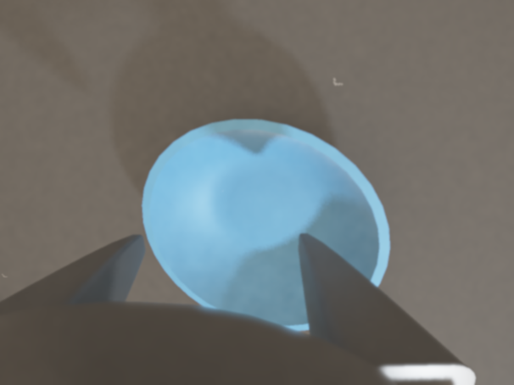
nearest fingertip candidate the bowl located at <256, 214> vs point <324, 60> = the bowl located at <256, 214>
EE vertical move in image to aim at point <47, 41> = up
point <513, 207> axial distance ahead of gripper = 1.0cm
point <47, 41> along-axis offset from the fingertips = 5.0cm
